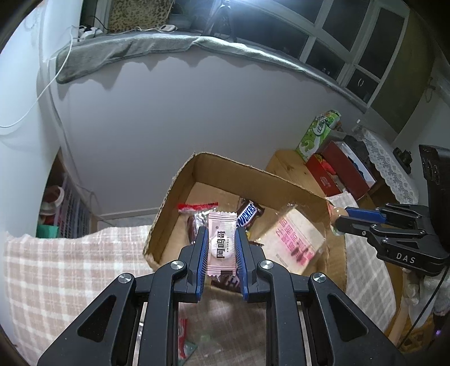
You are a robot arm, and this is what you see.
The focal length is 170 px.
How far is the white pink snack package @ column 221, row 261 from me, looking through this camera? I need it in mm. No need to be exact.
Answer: 110 mm
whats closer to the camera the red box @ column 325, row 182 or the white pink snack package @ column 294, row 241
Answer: the white pink snack package
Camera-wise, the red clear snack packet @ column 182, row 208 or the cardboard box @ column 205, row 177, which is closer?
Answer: the red clear snack packet
